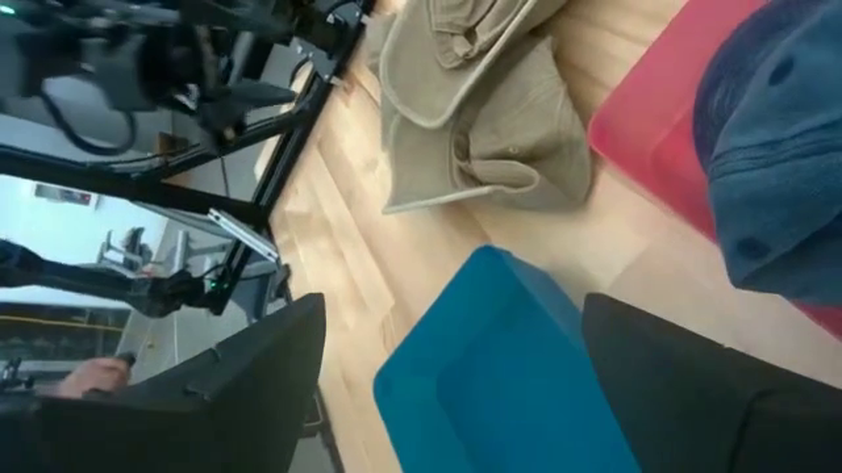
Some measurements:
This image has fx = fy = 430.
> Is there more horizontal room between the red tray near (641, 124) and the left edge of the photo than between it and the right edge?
yes
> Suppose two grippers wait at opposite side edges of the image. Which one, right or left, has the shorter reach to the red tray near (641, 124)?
right
